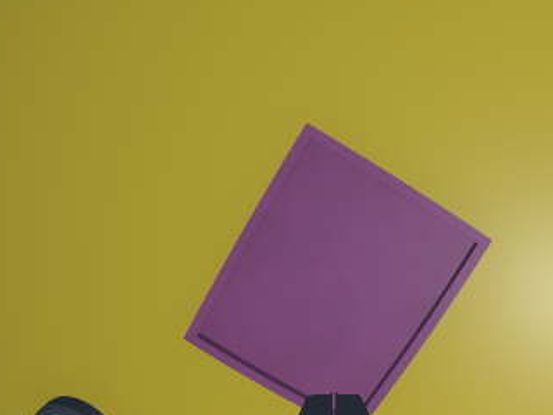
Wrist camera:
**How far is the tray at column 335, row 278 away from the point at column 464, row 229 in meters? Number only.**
0.092

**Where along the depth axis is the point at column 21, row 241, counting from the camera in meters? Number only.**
0.336

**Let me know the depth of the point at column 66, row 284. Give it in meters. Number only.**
0.332

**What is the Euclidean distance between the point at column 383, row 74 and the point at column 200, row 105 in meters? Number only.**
0.125

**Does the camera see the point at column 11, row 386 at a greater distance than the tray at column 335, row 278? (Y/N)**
Y

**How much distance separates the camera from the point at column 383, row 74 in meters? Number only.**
0.285

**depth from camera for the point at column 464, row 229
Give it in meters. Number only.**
0.275

